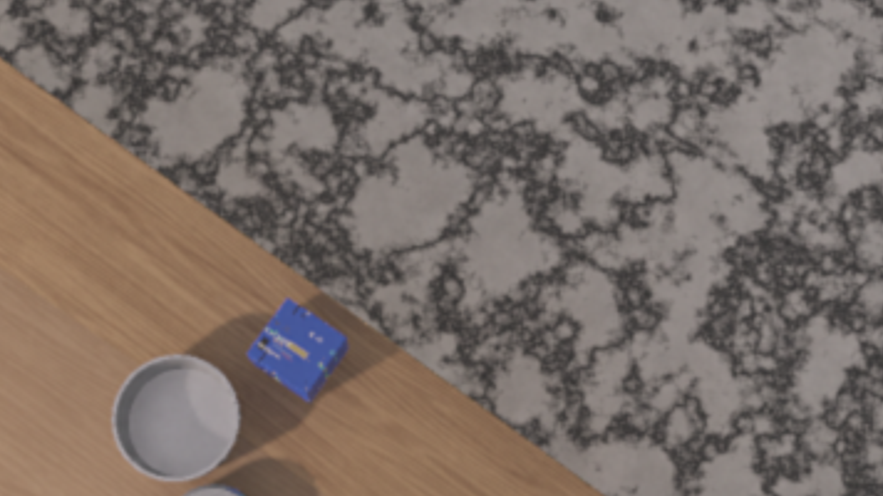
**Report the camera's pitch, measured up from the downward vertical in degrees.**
14 degrees

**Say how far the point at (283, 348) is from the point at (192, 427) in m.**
0.12 meters

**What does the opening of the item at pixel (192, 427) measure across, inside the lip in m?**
0.11 meters

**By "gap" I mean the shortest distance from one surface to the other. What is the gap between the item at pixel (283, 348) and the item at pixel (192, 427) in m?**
0.03 meters

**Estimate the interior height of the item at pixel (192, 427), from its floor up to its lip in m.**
0.04 meters

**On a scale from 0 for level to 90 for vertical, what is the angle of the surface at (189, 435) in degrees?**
0 degrees

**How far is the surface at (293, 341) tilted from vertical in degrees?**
90 degrees

